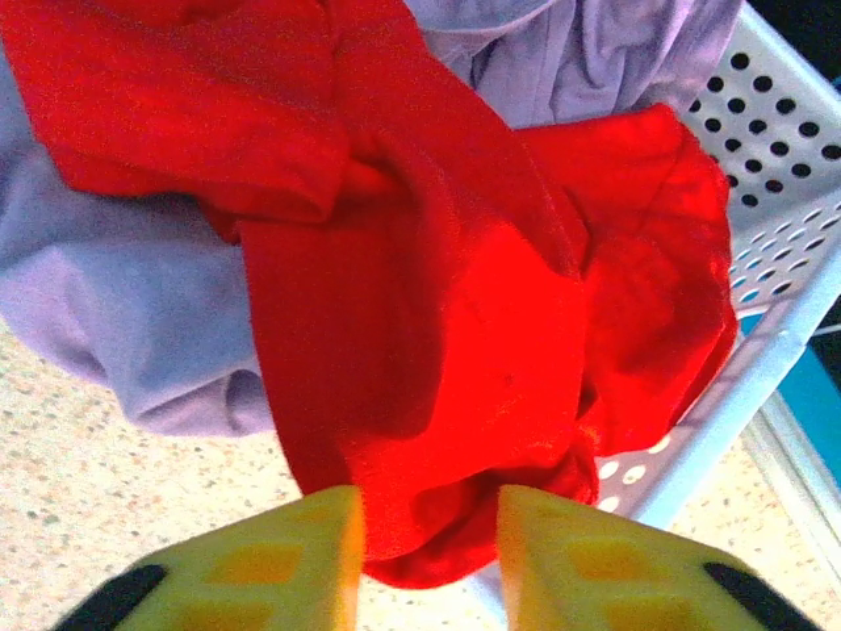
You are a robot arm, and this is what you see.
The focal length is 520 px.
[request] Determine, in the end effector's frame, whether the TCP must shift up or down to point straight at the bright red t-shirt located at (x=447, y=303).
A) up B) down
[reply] A
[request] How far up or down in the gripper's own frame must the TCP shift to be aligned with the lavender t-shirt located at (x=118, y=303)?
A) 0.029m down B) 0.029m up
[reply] B
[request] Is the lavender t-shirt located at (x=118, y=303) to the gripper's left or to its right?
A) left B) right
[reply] A
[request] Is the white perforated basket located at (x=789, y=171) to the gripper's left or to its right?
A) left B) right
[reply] B
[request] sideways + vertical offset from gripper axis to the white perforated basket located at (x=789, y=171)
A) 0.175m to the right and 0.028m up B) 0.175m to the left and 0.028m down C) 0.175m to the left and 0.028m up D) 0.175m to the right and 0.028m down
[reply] A
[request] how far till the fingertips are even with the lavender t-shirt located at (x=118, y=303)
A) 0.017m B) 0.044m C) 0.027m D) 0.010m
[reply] C
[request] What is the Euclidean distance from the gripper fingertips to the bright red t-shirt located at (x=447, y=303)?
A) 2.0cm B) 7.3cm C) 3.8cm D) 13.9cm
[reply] C
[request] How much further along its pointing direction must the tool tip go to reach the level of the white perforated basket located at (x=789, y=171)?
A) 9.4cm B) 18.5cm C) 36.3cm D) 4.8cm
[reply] B
